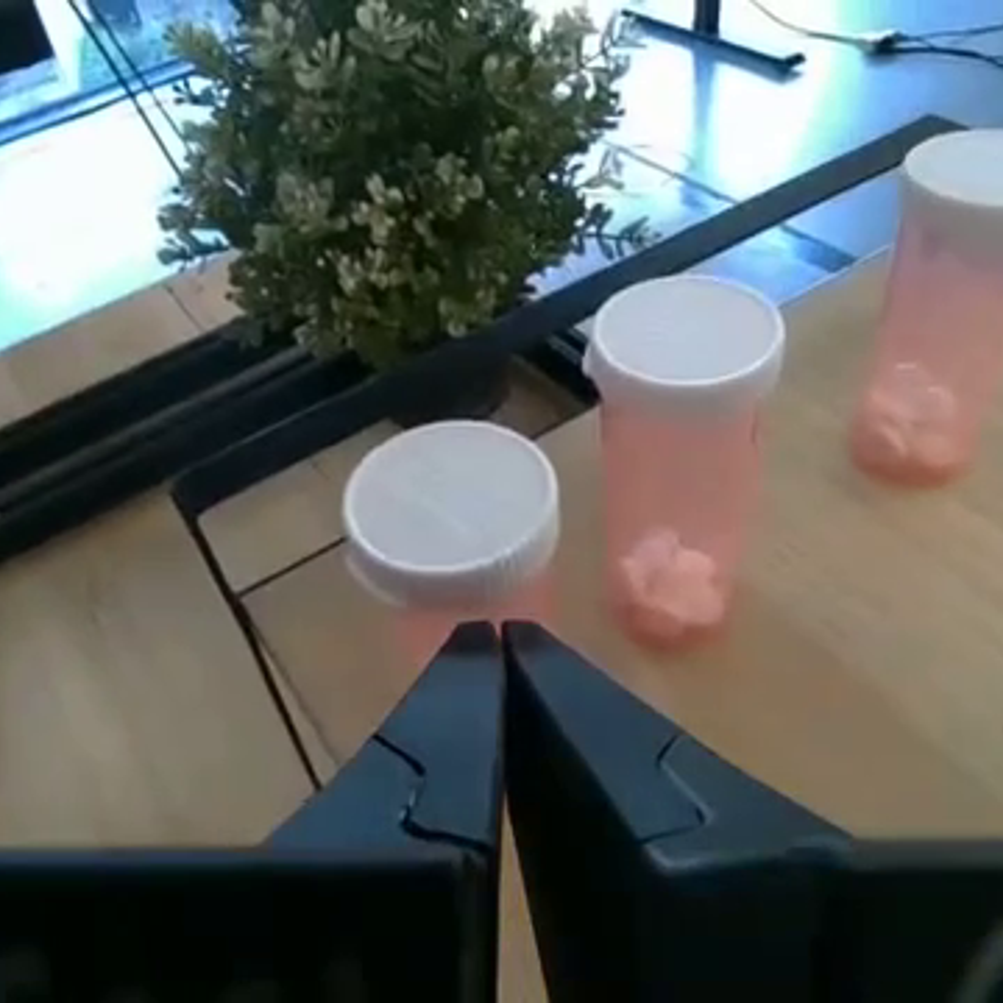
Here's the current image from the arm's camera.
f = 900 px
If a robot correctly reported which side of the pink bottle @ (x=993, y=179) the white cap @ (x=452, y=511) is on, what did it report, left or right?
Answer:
left
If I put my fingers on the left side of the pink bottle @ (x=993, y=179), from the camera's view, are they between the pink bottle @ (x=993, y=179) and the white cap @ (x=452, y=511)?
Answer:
yes
